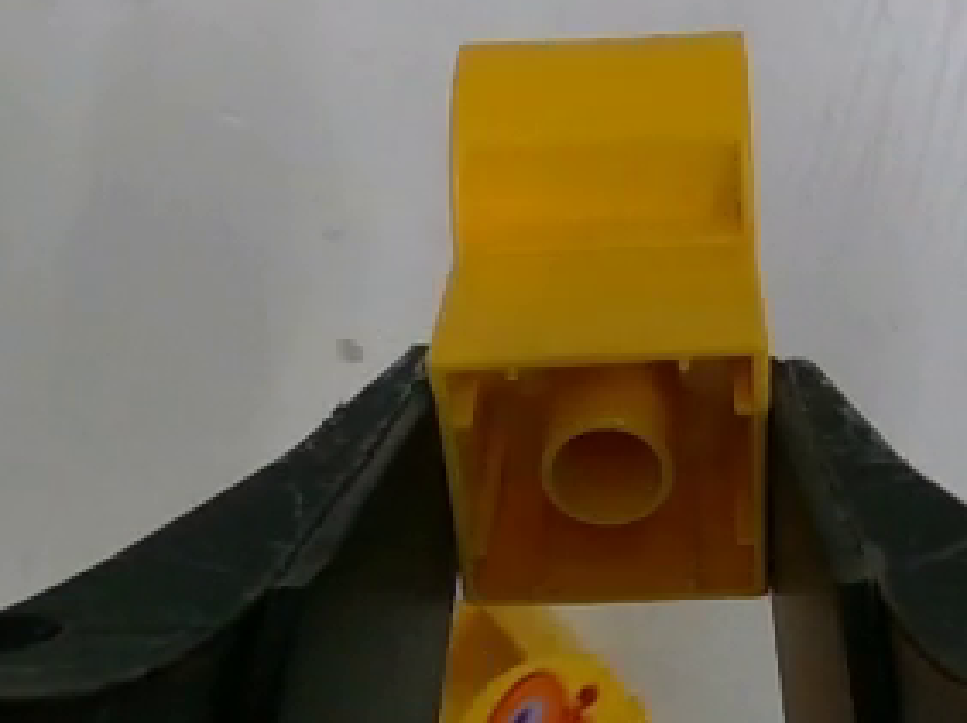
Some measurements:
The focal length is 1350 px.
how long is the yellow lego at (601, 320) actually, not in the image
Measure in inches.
2.3

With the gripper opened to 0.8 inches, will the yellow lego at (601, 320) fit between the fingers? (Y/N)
N

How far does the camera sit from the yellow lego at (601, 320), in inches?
5.1

